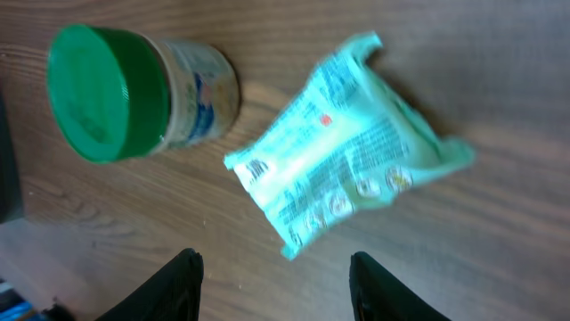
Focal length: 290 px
The depth of pixel (387,251) is 17.0 cm.
Of pixel (409,24) and pixel (77,207), the one nearer the lens is pixel (409,24).
The camera depth at pixel (171,22) is 21.3 cm.
Between pixel (79,124) and pixel (111,263), the one that lies farther from the camera is pixel (111,263).
Seen from the camera, pixel (158,17) lies at a depth of 21.8 cm.
